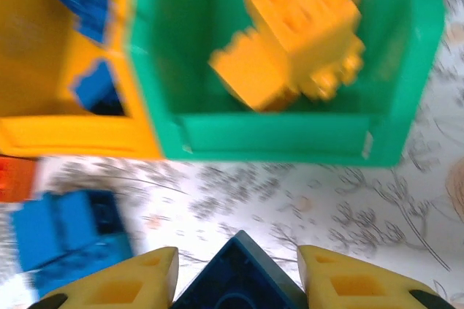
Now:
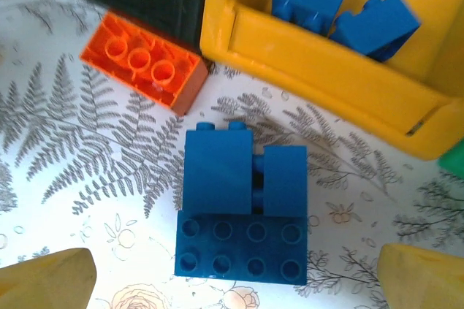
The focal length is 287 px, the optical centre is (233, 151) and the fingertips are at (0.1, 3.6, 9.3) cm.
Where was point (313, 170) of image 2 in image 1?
[125, 197]
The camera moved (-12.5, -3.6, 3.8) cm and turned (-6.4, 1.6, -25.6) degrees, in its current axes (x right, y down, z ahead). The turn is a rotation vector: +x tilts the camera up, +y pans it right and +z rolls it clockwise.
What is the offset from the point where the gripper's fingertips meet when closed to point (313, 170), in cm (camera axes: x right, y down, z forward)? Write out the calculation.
Same point in image 1: (125, 197)
Lens distortion: small
Corrected for the turn = (125, 197) rotated by (6.4, -1.6, 25.6) degrees = (114, 113)
Shift in x = 114 - 313 = -199 px
Pixels from centre = 114 - 233 = -119 px
Depth = (focal length * move right - pixels from centre * move ahead) / shift = (287 * (-12.5) - (-119) * 3.8) / (-199) = (-3587.5 - (-452.2)) / (-199) = -3135.3 / (-199) = 15.8 cm
Right of the camera = (x - centre x) * depth / focal length = (313 - 233) * 15.8 / 287 = 4.4 cm
Down from the camera = (y - centre y) * depth / focal length = (170 - 151) * 15.8 / 287 = 1.0 cm
From the fingertips = (right, down, depth) - fingertips = (4.4, 1.0, 15.8) - (0.1, 3.6, 9.3) = (4.3, -2.6, 6.5) cm
Would the fingertips close on that exact spot? no
